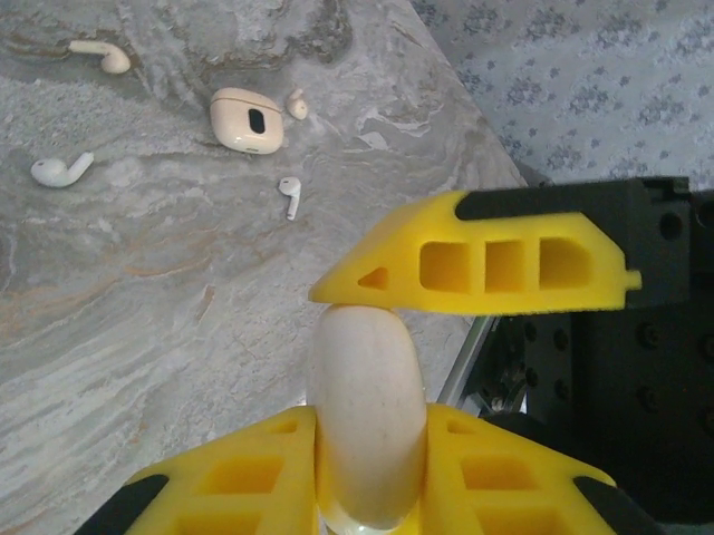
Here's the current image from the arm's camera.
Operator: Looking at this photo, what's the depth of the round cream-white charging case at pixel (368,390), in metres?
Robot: 0.069m
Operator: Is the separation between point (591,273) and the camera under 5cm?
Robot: Nope
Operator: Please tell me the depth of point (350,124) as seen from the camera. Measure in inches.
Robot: 15.9in
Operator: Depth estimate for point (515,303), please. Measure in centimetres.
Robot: 8.2cm
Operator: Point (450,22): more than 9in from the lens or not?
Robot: Yep
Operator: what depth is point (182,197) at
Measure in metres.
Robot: 0.280m
